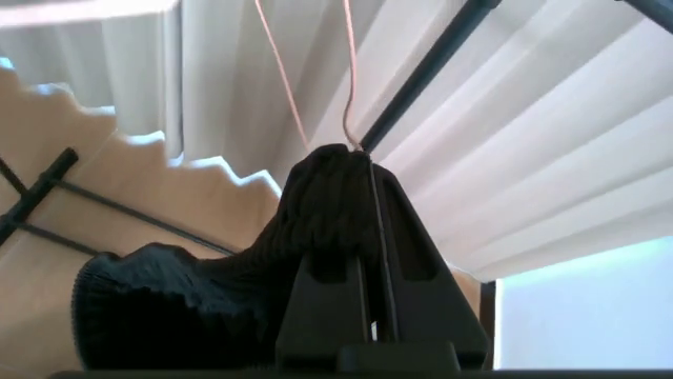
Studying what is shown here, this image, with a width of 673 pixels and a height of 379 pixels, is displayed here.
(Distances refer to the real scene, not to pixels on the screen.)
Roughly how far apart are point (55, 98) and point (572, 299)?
1950 millimetres

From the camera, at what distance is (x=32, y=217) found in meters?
1.020

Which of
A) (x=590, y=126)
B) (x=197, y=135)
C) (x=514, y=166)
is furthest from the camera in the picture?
(x=197, y=135)

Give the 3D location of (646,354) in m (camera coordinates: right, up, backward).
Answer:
(0.857, -0.447, -0.915)

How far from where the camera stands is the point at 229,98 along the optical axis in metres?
1.011

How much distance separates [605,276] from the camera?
1.088m

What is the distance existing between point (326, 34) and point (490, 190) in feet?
2.212

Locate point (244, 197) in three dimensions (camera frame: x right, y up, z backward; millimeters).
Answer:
(-352, -25, -1333)

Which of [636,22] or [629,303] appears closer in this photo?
[636,22]

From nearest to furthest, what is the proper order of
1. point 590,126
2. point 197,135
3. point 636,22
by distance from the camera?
point 636,22 → point 590,126 → point 197,135

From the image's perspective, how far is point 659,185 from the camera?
0.838 meters

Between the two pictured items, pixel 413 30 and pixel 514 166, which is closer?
pixel 413 30

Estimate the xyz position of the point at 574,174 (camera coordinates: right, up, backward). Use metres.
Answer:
(0.642, 0.045, -0.890)

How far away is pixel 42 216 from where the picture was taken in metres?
1.033

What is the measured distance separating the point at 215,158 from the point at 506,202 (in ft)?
3.454

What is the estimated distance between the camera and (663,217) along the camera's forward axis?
920mm

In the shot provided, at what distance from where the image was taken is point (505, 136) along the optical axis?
0.856 meters

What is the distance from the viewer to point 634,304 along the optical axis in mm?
982

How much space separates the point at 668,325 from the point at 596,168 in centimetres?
47.6

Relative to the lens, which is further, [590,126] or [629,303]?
[629,303]

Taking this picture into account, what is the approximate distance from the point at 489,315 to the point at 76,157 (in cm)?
171.5

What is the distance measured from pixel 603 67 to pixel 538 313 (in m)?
0.956

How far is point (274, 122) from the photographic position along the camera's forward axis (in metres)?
1.060
